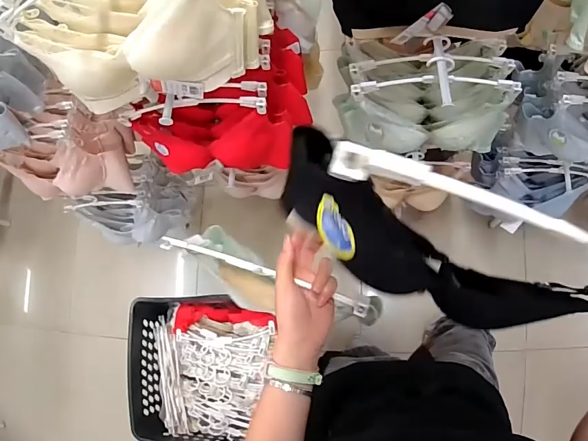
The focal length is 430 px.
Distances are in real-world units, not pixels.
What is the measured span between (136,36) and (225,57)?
12.5cm

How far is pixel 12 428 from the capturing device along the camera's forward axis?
4.840 feet

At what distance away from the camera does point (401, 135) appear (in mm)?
709

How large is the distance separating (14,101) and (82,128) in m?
0.23

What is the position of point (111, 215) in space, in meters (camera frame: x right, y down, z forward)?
(-0.527, -0.023, 1.151)

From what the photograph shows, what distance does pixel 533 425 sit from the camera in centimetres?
120.7

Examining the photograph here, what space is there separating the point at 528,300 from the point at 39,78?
0.79 m

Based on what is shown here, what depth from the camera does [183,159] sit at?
785 mm

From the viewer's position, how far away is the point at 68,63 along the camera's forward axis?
17.21 inches

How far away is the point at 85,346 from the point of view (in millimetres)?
1565

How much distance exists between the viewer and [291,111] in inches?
32.33

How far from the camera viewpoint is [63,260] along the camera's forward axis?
5.379 ft

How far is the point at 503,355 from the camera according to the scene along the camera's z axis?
125.4 cm

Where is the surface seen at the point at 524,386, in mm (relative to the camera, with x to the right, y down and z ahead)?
(798, 560, 1231)

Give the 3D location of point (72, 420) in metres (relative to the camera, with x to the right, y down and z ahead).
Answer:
(-1.001, 0.851, 1.541)
